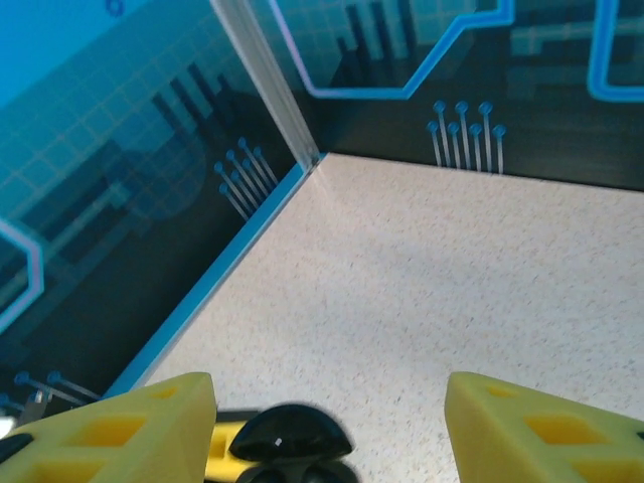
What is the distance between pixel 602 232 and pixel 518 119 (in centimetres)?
19.5

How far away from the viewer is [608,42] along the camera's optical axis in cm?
43.9

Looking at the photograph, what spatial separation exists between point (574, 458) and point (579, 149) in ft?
2.01

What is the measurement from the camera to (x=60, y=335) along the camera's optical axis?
612 millimetres

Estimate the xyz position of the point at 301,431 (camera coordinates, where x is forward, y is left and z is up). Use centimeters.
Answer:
(14.4, 0.8, -6.8)

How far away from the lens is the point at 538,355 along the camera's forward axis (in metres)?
0.46

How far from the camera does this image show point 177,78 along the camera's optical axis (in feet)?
2.17

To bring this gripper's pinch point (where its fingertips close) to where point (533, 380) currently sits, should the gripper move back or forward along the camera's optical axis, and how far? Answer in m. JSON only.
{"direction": "forward", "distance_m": 0.353}

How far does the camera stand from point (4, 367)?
56.3 cm

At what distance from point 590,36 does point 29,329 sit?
834mm

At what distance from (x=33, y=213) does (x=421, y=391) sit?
0.58m

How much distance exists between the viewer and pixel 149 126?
0.64 m

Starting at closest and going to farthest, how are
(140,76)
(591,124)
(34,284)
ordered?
(591,124)
(34,284)
(140,76)

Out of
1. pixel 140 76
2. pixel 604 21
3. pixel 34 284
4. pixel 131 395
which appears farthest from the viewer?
pixel 140 76

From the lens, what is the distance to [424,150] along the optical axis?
2.361 ft

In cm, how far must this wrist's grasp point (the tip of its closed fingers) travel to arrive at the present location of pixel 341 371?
46.9

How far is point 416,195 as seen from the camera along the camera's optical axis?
2.293ft

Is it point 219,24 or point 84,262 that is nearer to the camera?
point 84,262

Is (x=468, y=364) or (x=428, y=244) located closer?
(x=468, y=364)

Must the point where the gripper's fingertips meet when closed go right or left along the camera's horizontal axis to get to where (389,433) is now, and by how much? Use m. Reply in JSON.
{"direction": "right", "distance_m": 0.078}

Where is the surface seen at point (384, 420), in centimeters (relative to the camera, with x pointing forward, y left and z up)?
(47.9, -7.5, -21.3)

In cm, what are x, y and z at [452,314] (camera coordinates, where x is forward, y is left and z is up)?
(53.3, -17.5, -9.3)

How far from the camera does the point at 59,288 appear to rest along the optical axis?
1.954ft

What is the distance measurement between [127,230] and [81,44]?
0.917ft

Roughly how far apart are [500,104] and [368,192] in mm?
272

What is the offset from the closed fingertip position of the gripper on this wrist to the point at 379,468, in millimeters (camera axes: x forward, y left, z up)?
(354, -63, -220)
